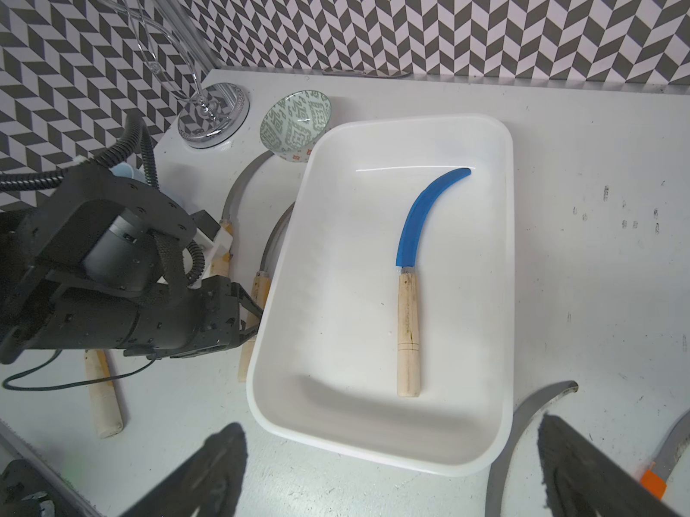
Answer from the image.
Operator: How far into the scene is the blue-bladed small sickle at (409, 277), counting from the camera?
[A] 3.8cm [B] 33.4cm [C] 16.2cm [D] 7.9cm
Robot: [B]
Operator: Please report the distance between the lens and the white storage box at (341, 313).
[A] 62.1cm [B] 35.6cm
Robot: [B]
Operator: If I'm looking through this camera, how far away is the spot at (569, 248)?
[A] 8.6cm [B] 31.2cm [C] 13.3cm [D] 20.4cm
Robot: [B]
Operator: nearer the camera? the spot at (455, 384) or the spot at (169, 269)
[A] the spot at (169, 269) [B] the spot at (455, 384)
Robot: [A]
